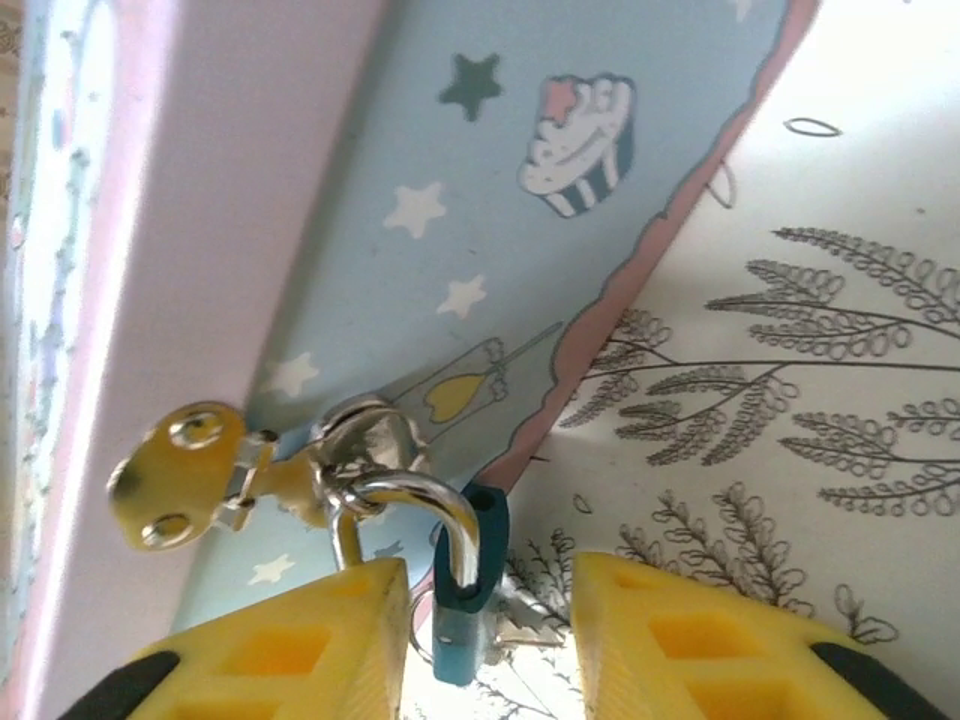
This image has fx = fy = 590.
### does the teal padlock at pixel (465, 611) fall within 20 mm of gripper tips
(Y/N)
Y.

